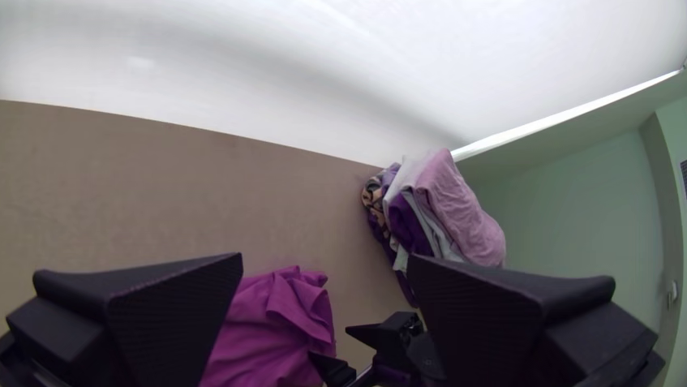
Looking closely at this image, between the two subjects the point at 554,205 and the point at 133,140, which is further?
the point at 554,205

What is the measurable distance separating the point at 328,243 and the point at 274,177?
0.153 m

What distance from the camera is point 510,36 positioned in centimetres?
38.5

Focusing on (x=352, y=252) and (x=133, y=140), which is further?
(x=352, y=252)

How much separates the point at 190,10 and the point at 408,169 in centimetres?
48.6

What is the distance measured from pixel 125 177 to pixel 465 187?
593mm

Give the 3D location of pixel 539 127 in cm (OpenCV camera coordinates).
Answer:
(71.3, -23.1, 80.8)

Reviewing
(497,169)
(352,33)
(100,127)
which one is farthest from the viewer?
(497,169)

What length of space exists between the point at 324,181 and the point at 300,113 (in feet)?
0.456

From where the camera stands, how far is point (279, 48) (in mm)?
364

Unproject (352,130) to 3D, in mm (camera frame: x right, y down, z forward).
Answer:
(20, -139, 605)

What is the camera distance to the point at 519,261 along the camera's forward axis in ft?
5.241

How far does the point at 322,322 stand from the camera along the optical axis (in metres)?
0.372

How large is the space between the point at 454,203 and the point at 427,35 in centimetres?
31.2

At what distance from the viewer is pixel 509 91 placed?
23.56 inches

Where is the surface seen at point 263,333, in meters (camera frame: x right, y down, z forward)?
(-0.102, 0.184, 0.322)

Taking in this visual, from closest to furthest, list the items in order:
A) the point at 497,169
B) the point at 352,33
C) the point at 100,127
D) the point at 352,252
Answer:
the point at 100,127 → the point at 352,33 → the point at 352,252 → the point at 497,169

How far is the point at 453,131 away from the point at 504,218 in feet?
3.914

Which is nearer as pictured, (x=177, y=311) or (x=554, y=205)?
(x=177, y=311)

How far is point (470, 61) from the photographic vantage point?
1.528 feet

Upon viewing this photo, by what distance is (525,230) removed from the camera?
1585mm

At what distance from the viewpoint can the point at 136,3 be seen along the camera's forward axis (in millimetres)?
201

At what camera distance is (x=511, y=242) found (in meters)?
1.649
